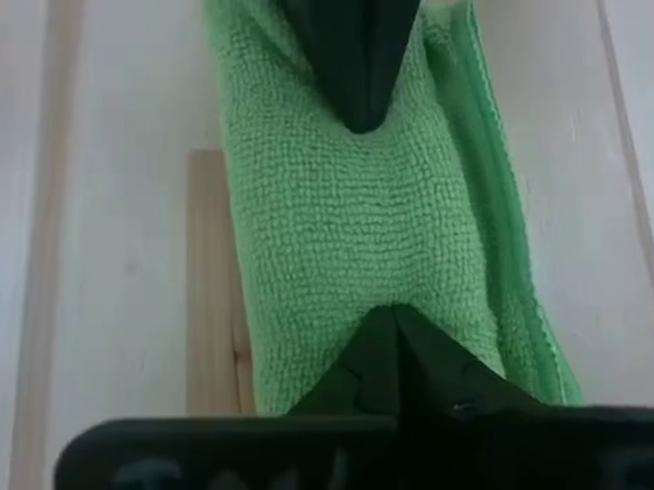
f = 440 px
Where along the depth axis is the spot at (457, 338), counting from the camera? Answer in a sentence. -> Its depth is about 10.6 cm.
The spot at (653, 60) and the spot at (477, 237): which one is nearer to the camera? Tell me briefly. -> the spot at (477, 237)
I'm wondering how far the spot at (635, 117) is from the spot at (653, 60). Tell me briefly. -> Straight line: 2.2 cm.
Could you estimate how far the spot at (635, 117) is from the camera? Answer in a sentence. -> I'd estimate 13.3 cm.
